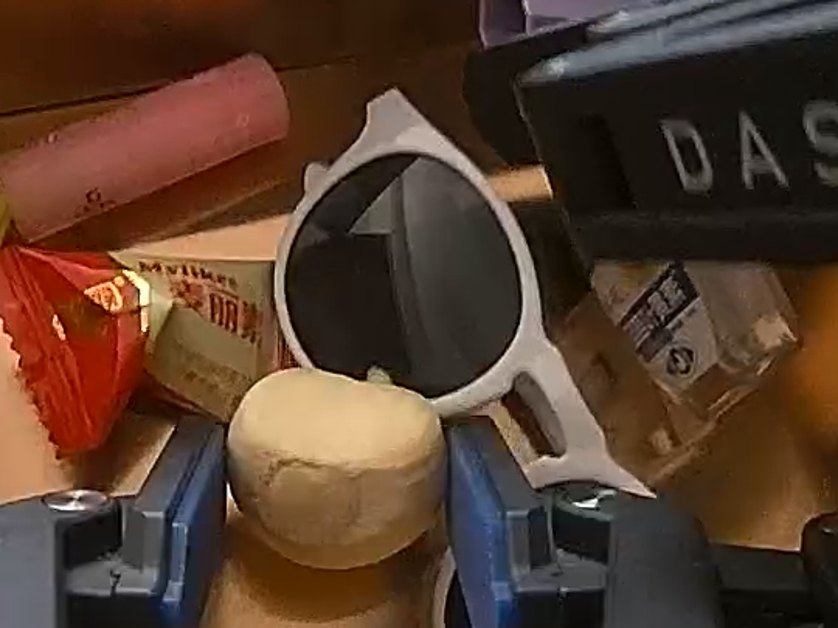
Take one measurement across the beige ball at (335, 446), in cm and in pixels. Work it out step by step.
True size ≈ 2.7 cm
Edges: (335, 376), (335, 568)
Apparent size = 568 - 376 = 192 px
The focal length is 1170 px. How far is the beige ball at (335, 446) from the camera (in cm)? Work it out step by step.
Distance from the camera = focal length * true size / apparent size = 1170 * 2.7 / 192 = 16.5 cm
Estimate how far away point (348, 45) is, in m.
0.222
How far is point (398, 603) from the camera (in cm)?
17.6
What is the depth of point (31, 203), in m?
0.193
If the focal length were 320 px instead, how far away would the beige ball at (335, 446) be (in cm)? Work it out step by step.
Distance from the camera = focal length * true size / apparent size = 320 * 2.7 / 192 = 4.5 cm
